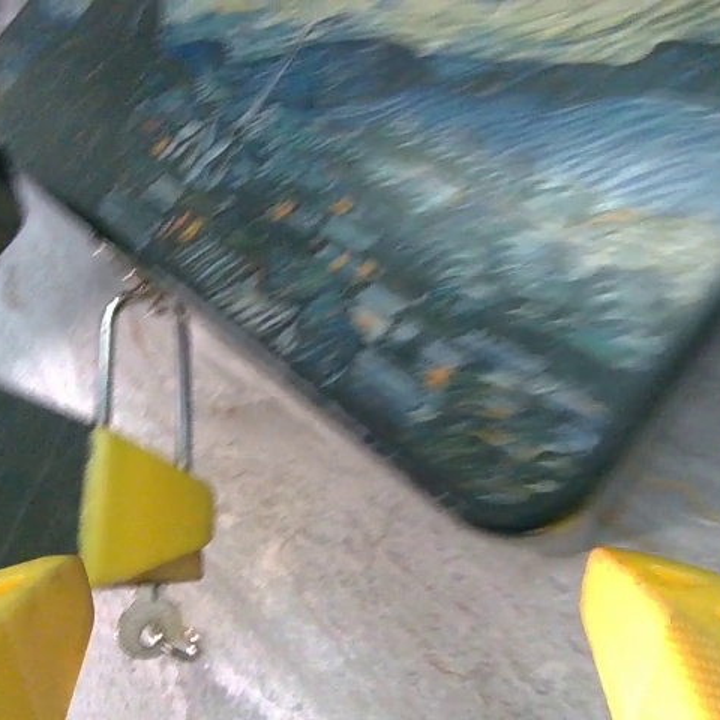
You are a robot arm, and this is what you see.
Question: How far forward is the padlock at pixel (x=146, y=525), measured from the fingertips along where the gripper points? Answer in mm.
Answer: Looks like 32 mm.

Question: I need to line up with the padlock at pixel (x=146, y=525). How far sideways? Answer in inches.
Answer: Maybe 1.7 in left.

